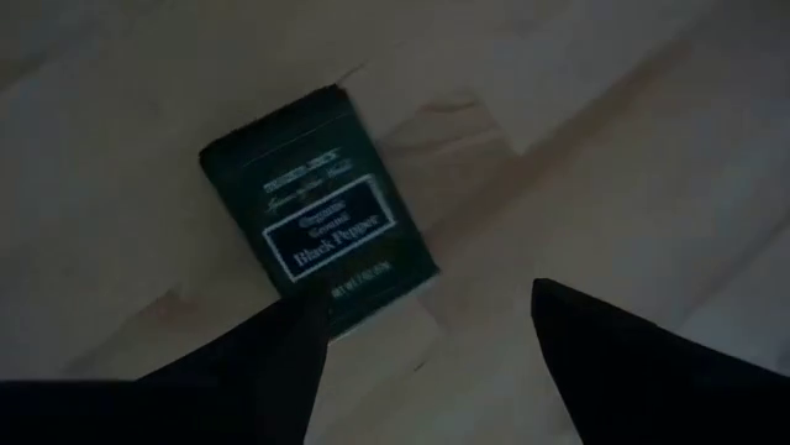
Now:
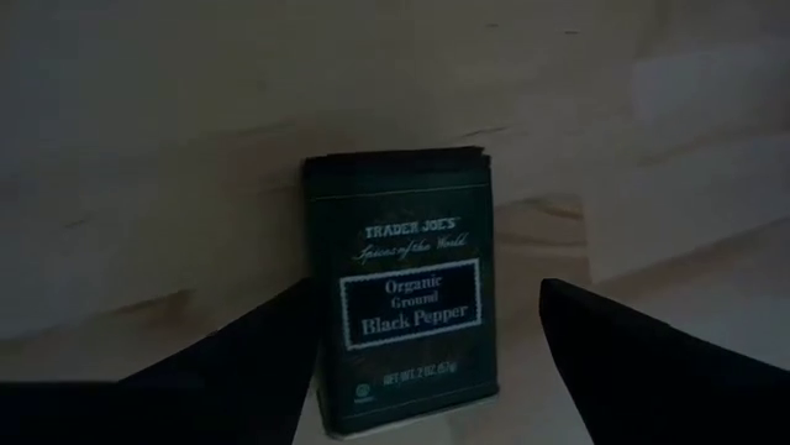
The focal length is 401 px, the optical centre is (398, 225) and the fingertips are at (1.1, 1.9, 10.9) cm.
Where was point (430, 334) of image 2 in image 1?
[354, 247]
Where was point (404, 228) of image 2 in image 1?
[294, 174]
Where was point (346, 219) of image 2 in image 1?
[246, 185]
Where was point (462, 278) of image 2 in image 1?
[361, 194]
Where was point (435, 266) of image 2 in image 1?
[333, 193]
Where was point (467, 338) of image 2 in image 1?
[389, 239]
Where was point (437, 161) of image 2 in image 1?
[300, 111]
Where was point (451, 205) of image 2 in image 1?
[325, 141]
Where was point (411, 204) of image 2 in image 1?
[292, 153]
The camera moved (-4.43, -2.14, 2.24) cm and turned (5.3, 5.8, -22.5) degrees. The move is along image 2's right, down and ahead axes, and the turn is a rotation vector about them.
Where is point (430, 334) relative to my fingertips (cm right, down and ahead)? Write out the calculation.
In image 1: (354, 247)
Lens distortion: small
With the camera's turn undone = (354, 247) rotated by (-5.3, -5.8, 22.5) degrees = (300, 257)
Shift in x = 300 - 430 = -130 px
Pixels from centre = 300 - 398 = -98 px
Depth = (focal length · move right - pixels from centre · move ahead) / shift = (401 · (-4.43) - (-98) · 2.24) / (-130) = (-1776.43 - (-219.52)) / (-130) = -1556.91 / (-130) = 12.0 cm
Right of the camera = (x - centre x) · depth / focal length = (430 - 398) · 12.0 / 401 = 1.0 cm
Down from the camera = (y - centre y) · depth / focal length = (334 - 225) · 12.0 / 401 = 3.3 cm
From the fingertips = (right, down, depth) - fingertips = (1.0, 3.3, 12.0) - (1.1, 1.9, 10.9) = (-0.1, 1.4, 1.1) cm
Would closing now pinch that exact spot? maybe
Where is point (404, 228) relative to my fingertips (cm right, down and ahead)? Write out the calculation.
In image 1: (294, 174)
Lens distortion: small
With the camera's turn undone = (294, 174) rotated by (-5.3, -5.8, 22.5) degrees = (273, 165)
Shift in x = 273 - 404 = -131 px
Pixels from centre = 273 - 398 = -125 px
Depth = (focal length · move right - pixels from centre · move ahead) / shift = (401 · (-4.43) - (-125) · 2.24) / (-131) = (-1776.43 - (-280)) / (-131) = -1496.43 / (-131) = 11.4 cm
Right of the camera = (x - centre x) · depth / focal length = (404 - 398) · 11.4 / 401 = 0.2 cm
Down from the camera = (y - centre y) · depth / focal length = (228 - 225) · 11.4 / 401 = 0.1 cm
From the fingertips = (right, down, depth) - fingertips = (0.2, 0.1, 11.4) - (1.1, 1.9, 10.9) = (-0.9, -1.8, 0.5) cm
Would closing now pinch that exact spot? maybe
